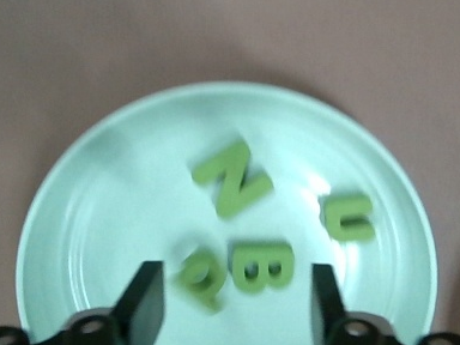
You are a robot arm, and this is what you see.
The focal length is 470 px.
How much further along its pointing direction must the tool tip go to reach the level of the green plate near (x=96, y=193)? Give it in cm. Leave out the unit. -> 5.5
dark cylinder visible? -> no
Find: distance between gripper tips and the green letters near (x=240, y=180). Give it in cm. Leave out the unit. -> 6.9
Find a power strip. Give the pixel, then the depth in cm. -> no power strip in this image
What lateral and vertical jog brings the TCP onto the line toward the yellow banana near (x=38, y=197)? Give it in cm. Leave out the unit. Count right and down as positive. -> yellow banana not visible
